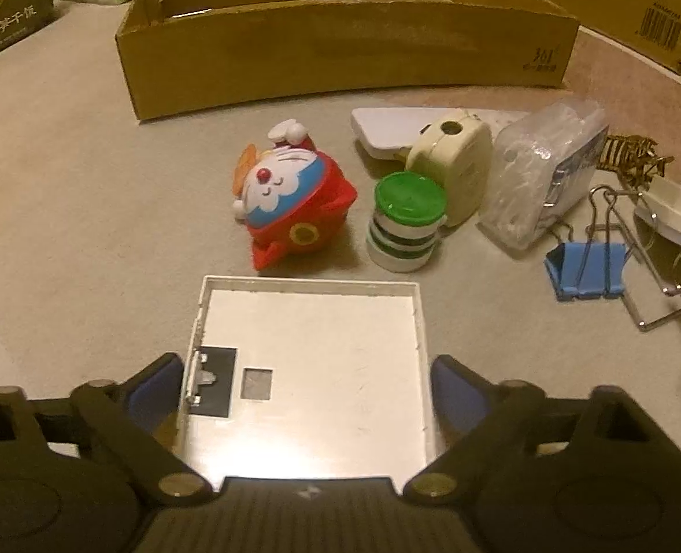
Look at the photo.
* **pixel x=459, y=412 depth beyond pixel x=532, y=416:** 3.5 centimetres.
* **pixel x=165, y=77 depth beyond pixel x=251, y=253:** 3.4 centimetres.
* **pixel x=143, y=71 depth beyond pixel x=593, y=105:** 3.0 centimetres.
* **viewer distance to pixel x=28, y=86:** 28.8 centimetres.
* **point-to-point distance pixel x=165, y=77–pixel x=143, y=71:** 1.4 centimetres.
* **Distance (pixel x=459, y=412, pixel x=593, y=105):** 17.3 centimetres.
